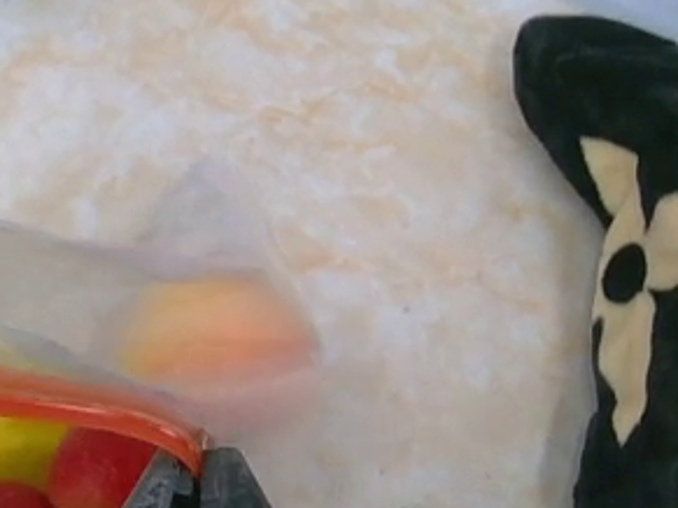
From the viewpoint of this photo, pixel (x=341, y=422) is 46.6 cm away.
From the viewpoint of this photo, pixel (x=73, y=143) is 51.6 cm away.
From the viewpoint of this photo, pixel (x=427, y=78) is 57.1 cm away.
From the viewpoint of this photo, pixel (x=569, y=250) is 53.1 cm away.
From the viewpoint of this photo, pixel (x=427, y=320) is 49.9 cm away.
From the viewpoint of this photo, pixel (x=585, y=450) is 44.4 cm away.
